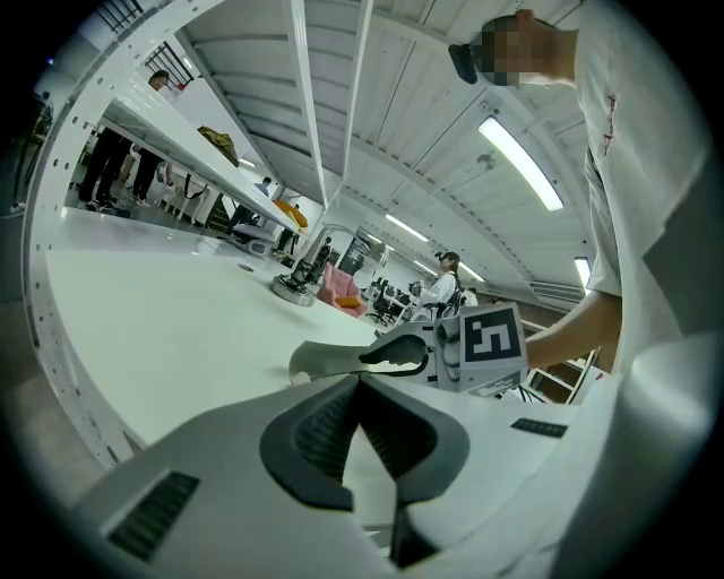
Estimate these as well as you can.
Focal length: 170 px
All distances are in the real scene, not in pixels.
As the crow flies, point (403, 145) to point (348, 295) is 239.0 cm.
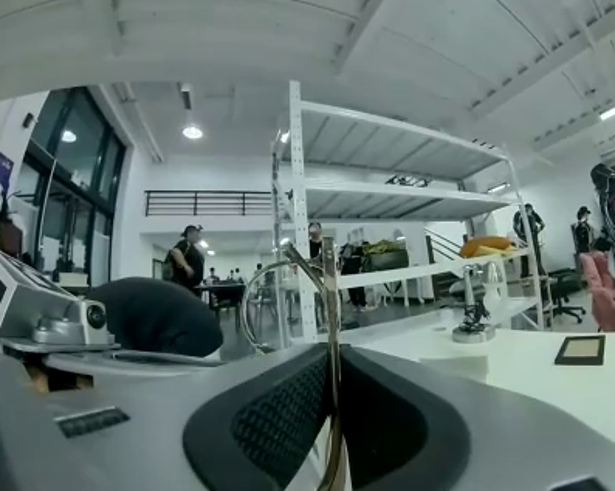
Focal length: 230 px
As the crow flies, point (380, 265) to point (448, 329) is 59.8 cm.
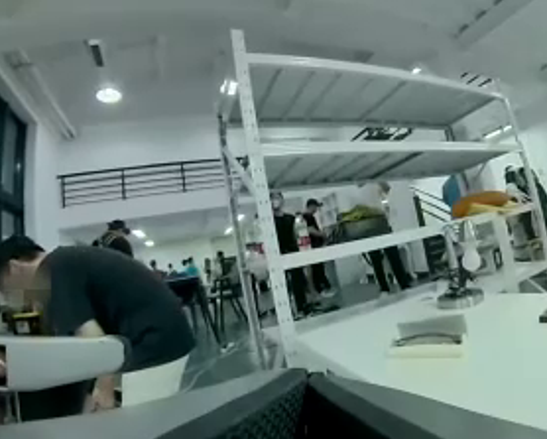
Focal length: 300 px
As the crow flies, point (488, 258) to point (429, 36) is 231.5 cm.
